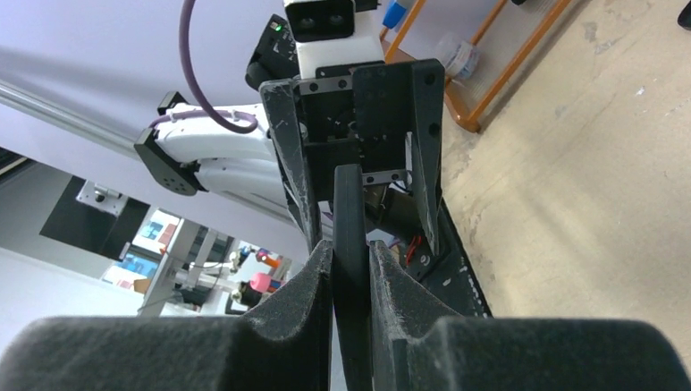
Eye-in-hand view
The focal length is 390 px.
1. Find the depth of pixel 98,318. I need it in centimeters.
Pixel 98,318 has a depth from the camera of 3.5 cm.
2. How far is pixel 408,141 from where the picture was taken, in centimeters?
Measured from the camera, pixel 408,141 is 29.6 cm away.
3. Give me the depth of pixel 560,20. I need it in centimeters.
From the viewpoint of this photo, pixel 560,20 is 46.4 cm away.
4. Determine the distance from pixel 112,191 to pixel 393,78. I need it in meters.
A string stretched from pixel 112,191 to pixel 393,78 would measure 1.144 m.
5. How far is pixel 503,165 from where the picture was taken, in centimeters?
The depth of pixel 503,165 is 45.3 cm.
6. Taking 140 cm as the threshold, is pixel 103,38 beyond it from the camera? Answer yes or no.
no
